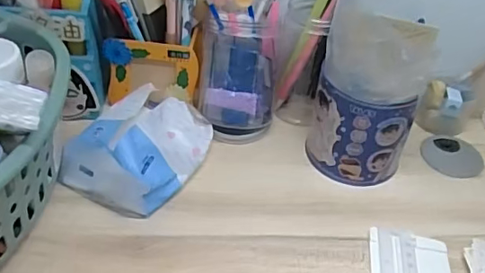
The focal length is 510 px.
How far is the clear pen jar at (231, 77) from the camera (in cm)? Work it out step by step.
Opposite edges: (240, 13), (235, 144)
True size ≈ 12.3 cm
Apparent size = √((240 − 235)² + (144 − 13)²) = 131 px
Distance = focal length × true size / apparent size = 510 × 12.3 / 131 = 47.9 cm
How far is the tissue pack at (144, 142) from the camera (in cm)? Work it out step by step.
Opposite edges: (90, 200), (188, 103)
True size ≈ 11.9 cm
Apparent size = √((188 − 90)² + (200 − 103)²) = 138 px
Distance = focal length × true size / apparent size = 510 × 11.9 / 138 = 44.0 cm
